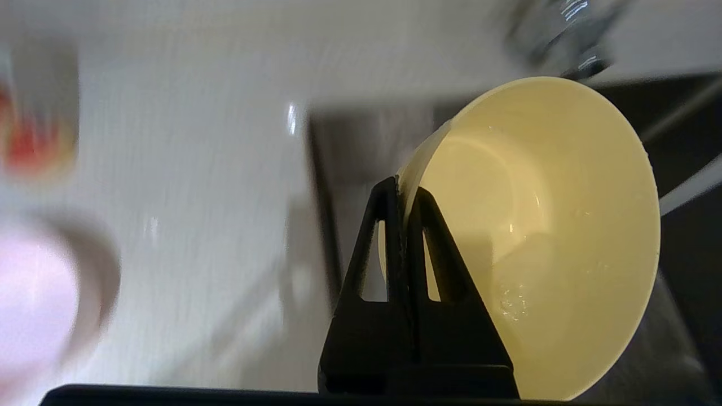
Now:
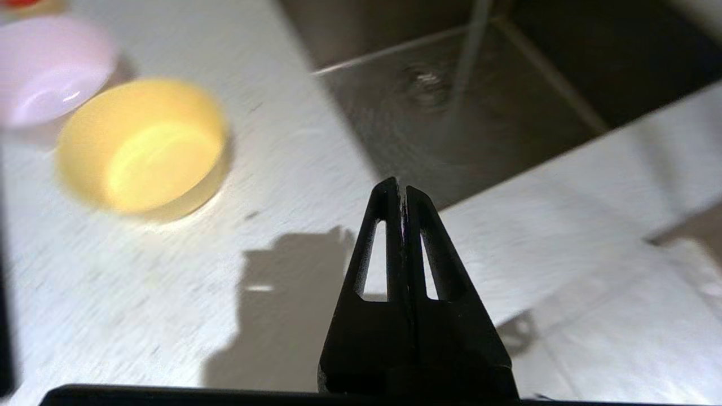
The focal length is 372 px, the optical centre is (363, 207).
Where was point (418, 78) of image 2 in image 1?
hidden
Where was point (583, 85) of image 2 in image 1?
[693, 306]
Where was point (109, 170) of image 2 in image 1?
out of view
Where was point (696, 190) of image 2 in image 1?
out of view
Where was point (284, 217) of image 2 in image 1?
out of view
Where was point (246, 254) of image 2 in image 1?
out of view
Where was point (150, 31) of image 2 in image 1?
[169, 220]
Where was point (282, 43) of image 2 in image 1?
[320, 276]
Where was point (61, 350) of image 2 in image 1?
out of view
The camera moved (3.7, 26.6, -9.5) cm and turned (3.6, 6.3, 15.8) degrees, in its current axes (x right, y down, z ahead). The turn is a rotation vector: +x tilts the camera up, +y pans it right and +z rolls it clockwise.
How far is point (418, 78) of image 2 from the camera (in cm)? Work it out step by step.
Match in image 1: hidden, so can't triangulate
Estimated depth ≈ 68.2 cm
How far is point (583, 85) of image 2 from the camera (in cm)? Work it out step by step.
Match in image 1: (693, 306)
Lens distortion: small
With the camera's turn undone = (693, 306) rotated by (-3.6, -6.3, -15.8) degrees = (645, 239)
Parallax in y = 239 − 85 = 154 px
Pixels from centre = 239 − 207 = 32 px
Depth = (focal length × move down − pixels from centre × move ahead) / parallax = (372 × 26.6 − 32 × (-9.5)) / 154 = (9895.2 − (-304)) / 154 = 10199.2 / 154 = 66.2 cm
